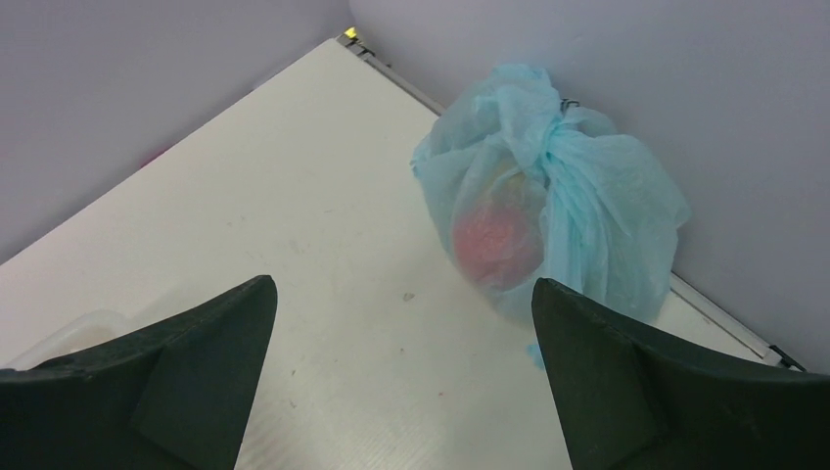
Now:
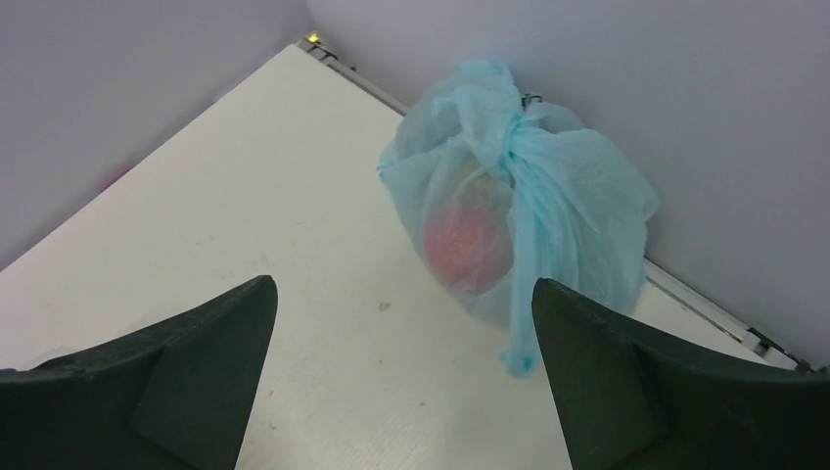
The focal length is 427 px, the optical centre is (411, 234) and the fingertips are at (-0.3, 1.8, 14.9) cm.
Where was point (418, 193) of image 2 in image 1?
[451, 188]
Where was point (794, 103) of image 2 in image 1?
out of view
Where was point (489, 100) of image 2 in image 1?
[530, 101]
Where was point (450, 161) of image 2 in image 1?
[486, 158]
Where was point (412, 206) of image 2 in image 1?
[444, 200]
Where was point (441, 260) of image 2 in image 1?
[470, 255]
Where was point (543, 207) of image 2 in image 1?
[577, 207]
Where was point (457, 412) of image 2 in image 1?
[475, 405]
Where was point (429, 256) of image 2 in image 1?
[458, 250]
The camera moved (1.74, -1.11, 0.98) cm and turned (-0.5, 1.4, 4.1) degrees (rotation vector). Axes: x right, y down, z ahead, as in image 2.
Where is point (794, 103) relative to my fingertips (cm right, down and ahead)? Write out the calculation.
Match in image 1: out of view, so can't triangulate
Depth ≈ 24.7 cm
Right of the camera ≈ 22.5 cm
Down from the camera ≈ -7.7 cm
From the fingertips = (right, down, depth) − fingertips = (22.5, -7.7, 24.7) − (-0.3, 1.8, 14.9) = (22.8, -9.5, 9.8) cm
Would closing now pinch that exact spot? no
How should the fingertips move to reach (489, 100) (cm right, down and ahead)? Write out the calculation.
Match in image 1: (530, 101)
Lens distortion: small
With the camera's turn undone = (530, 101) rotated by (0.5, -1.4, -4.1) degrees = (509, 90)
Parallax in x = 509 − 489 = 20 px
Pixels from centre = 509 − 411 = 98 px
Depth = (focal length × move right − pixels from centre × move ahead) / parallax = (427 × 1.74 − 98 × 0.98) / 20 = (742.98 − 96.04) / 20 = 646.94 / 20 = 32.3 cm
Right of the camera = (x − centre x) × depth / focal length = (489 − 411) × 32.3 / 427 = 5.9 cm
Down from the camera = (y − centre y) × depth / focal length = (100 − 234) × 32.3 / 427 = -10.1 cm
From the fingertips = (right, down, depth) − fingertips = (5.9, -10.1, 32.3) − (-0.3, 1.8, 14.9) = (6.2, -11.9, 17.4) cm
Would closing now pinch that exact spot? no
